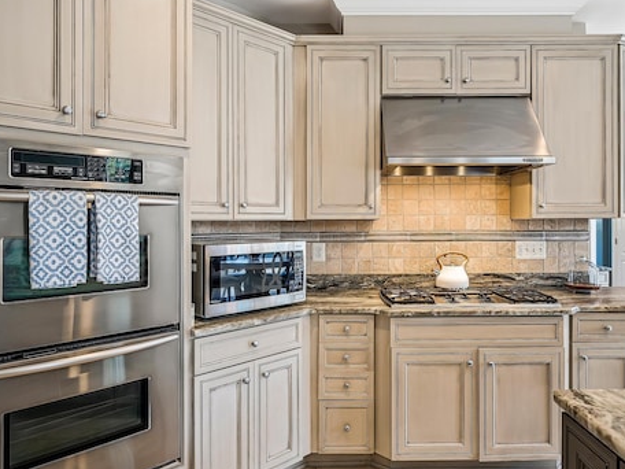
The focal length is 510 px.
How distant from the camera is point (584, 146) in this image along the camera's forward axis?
2973mm

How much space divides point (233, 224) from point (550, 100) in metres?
2.04

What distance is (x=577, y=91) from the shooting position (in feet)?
9.68

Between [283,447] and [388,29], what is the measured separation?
2.48m

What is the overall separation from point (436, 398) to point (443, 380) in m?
0.10

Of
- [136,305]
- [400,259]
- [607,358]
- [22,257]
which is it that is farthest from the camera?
[400,259]

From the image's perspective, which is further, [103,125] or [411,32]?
[411,32]

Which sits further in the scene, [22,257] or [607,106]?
[607,106]

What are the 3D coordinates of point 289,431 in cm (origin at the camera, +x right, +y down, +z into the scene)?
(-11, 100, 263)

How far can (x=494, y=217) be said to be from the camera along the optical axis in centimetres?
331

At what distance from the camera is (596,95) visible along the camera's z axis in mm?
2944

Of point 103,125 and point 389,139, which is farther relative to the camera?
point 389,139

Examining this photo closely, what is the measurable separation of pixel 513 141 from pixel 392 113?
70cm

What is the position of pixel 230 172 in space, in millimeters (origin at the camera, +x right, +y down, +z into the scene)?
(-426, -329, 2685)

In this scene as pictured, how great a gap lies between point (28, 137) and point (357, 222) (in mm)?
2054

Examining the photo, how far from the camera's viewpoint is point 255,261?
2.53 m

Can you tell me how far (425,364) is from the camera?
103 inches

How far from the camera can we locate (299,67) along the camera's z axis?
117 inches

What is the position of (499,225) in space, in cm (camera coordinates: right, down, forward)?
(124, -6, 331)

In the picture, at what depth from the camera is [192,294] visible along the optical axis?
2415 millimetres

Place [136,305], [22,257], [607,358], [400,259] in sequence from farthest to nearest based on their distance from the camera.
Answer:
[400,259], [607,358], [136,305], [22,257]

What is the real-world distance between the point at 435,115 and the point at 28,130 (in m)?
2.07

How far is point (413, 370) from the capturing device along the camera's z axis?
2628 mm
